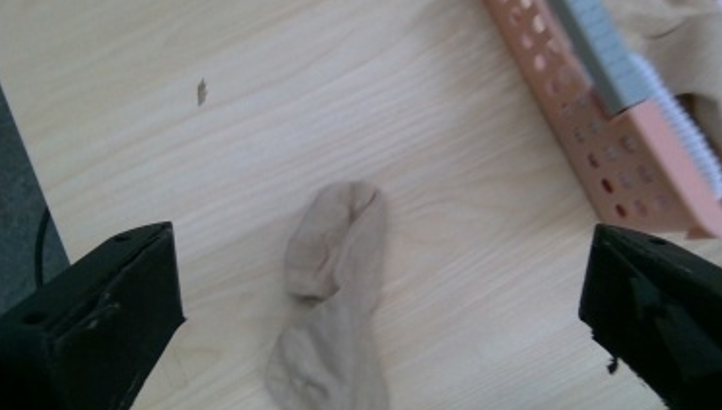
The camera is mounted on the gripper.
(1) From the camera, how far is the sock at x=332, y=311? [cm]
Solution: The camera is 23.6 cm from the sock at x=332, y=311.
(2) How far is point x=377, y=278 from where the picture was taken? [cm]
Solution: The depth is 23.9 cm.
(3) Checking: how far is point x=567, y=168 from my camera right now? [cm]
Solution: Maybe 25.0 cm.
